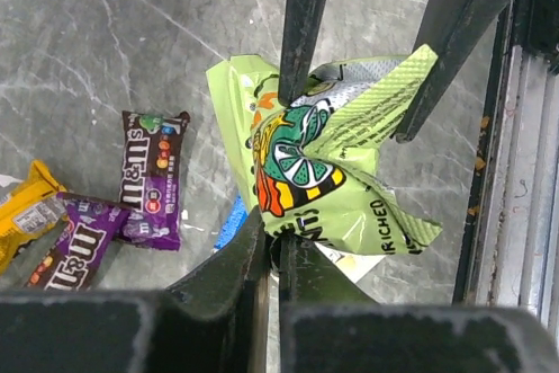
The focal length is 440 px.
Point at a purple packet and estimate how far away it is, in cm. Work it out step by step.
Location: (153, 135)
Endpoints: (151, 246), (156, 115)
Size in the image = √((156 − 151)² + (246 − 115)²) = 131 px
True size ≈ 11.4 cm
Distance from the camera = focal length × true size / size in the image = 440 × 11.4 / 131 = 38.3 cm
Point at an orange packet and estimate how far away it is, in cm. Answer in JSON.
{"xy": [30, 211], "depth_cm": 35.1}
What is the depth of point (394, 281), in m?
0.398
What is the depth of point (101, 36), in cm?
42.5
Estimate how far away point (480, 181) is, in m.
0.431
